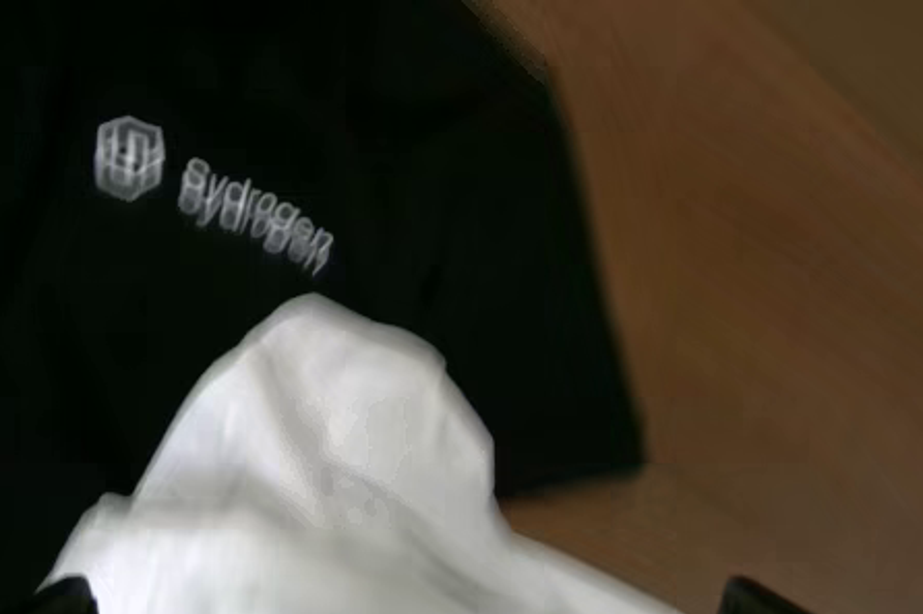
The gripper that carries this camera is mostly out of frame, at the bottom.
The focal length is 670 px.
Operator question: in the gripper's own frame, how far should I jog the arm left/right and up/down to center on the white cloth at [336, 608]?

2.6 cm left / 10.4 cm down

